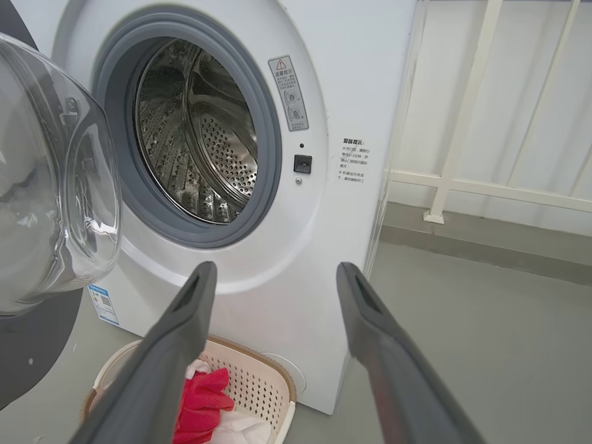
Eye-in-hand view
camera-nearest of the point at (536, 396) and the point at (428, 124) - The point at (536, 396)
3D distance between the point at (98, 347) and the point at (406, 39) - 78.3 centimetres
further back: the point at (359, 391) or the point at (402, 222) - The point at (402, 222)
distance between the point at (428, 124) and the point at (486, 145) - 20.3 centimetres
range to the point at (98, 347) - 62.6 centimetres
the point at (406, 39) camera range - 27.8 centimetres
depth at the point at (486, 145) - 107.2 centimetres
point-to-point distance the point at (402, 222)–the point at (359, 391) - 67.2 centimetres
